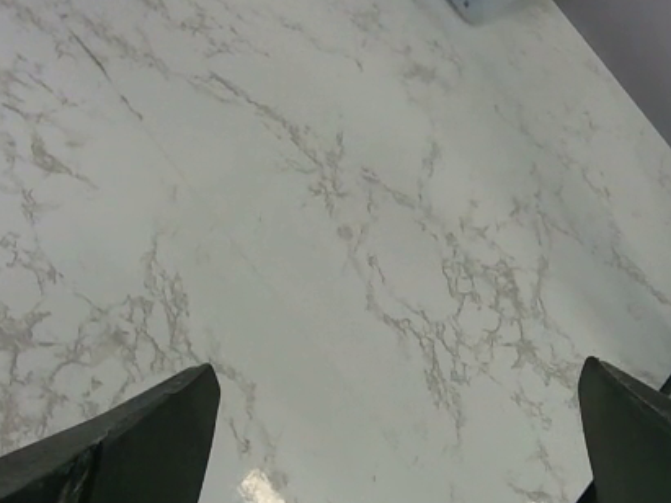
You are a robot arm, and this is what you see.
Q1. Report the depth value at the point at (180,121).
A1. About 49.7 cm

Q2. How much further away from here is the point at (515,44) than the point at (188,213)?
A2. About 21.9 cm

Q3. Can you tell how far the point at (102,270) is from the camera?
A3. About 42.9 cm

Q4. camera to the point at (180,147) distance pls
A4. About 48.7 cm

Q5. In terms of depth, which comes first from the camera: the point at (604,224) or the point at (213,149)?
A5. The point at (213,149)

